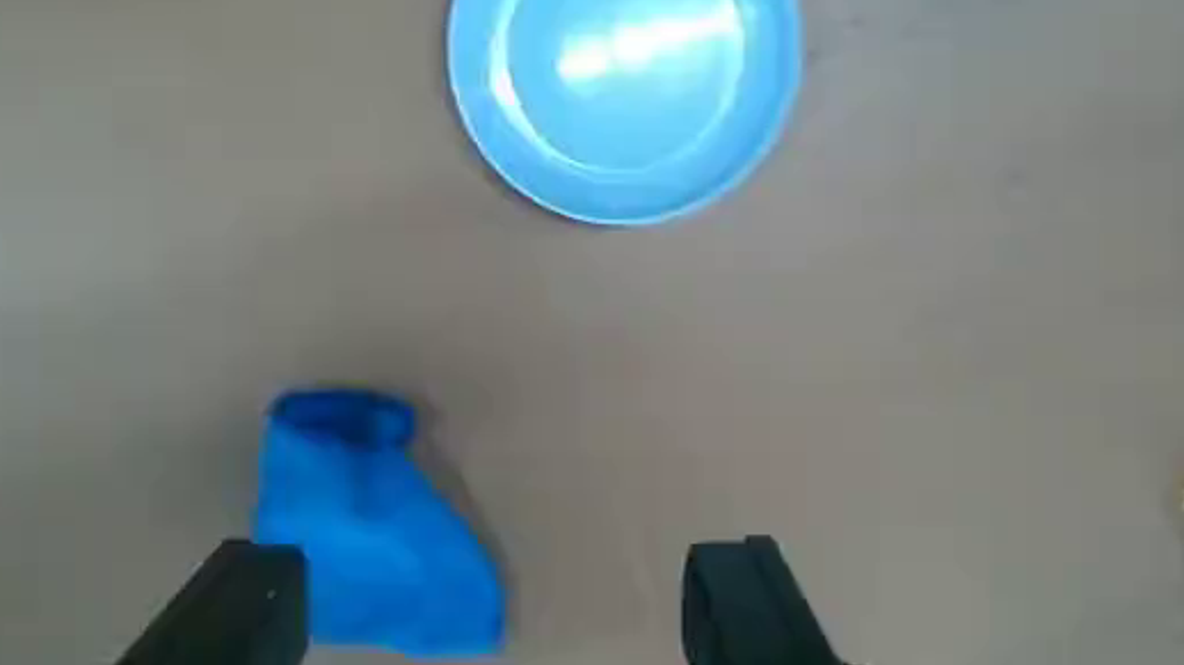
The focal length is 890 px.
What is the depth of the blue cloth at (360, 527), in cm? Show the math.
Real size ≈ 19.0 cm
Edge pixels: (291, 394), (428, 655)
Apparent size = √((428 − 291)² + (655 − 394)²) = 295 px
Distance = focal length × real size / apparent size = 890 × 19.0 / 295 = 57.3 cm
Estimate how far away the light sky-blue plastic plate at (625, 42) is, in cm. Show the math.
Real size ≈ 20.1 cm
Edge pixels: (446, 45), (801, 45)
Apparent size = 801 − 446 = 355 px
Distance = focal length × real size / apparent size = 890 × 20.1 / 355 = 50.4 cm
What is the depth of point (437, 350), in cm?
54.9
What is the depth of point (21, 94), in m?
0.52
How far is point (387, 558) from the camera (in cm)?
53.2
